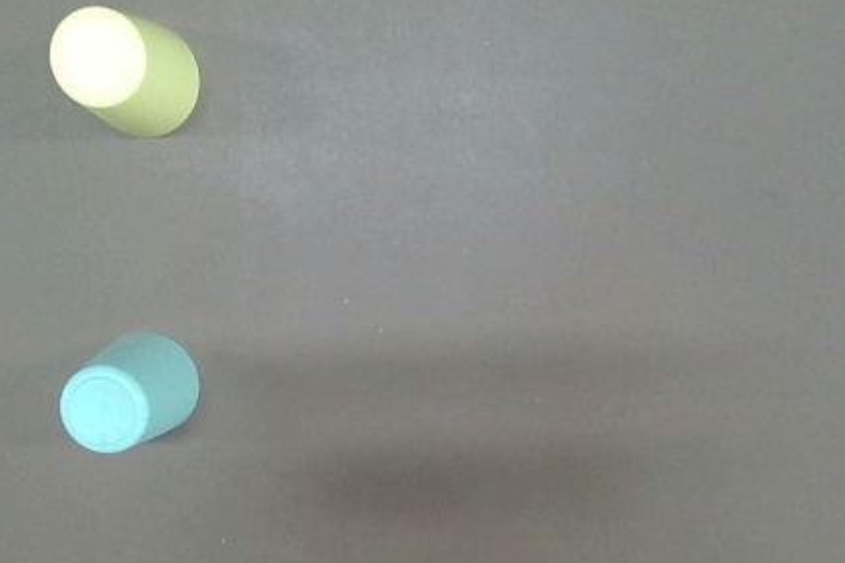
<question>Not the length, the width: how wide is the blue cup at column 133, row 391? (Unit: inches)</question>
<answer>~2.6 inches</answer>
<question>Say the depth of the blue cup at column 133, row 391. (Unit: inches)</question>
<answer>~18.8 inches</answer>
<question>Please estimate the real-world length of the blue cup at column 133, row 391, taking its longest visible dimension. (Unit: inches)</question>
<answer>~3.9 inches</answer>
